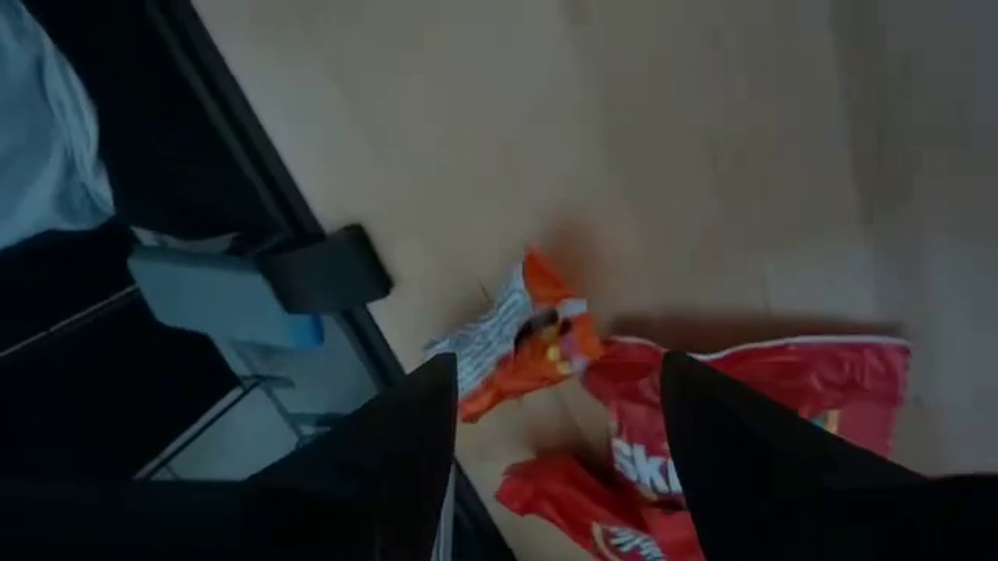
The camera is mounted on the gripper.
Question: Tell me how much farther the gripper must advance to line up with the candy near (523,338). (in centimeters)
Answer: 2.4 cm

